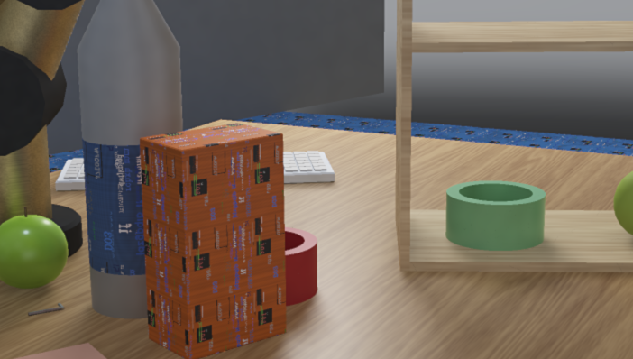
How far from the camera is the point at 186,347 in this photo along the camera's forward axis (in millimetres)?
888

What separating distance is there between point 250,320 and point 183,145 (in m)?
0.160

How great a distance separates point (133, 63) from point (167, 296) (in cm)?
19.5

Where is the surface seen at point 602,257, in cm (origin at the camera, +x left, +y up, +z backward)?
(-28.2, -7.7, -111.2)

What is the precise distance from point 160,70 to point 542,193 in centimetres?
44.1

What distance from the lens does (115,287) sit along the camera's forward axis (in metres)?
0.978

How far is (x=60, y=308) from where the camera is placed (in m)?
1.004

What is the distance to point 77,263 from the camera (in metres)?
1.136

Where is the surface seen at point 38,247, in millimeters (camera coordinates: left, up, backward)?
(256, -63, -1031)

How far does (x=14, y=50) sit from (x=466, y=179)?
63.6 cm

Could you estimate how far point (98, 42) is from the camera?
3.067 ft

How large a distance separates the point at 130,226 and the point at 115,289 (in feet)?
0.194

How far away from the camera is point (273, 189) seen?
91.0cm

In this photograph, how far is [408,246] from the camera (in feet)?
3.609

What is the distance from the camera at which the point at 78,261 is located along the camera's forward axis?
1145 mm

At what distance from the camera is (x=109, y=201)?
37.80 inches

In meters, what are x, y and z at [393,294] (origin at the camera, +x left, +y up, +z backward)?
(-0.071, -0.106, -1.039)
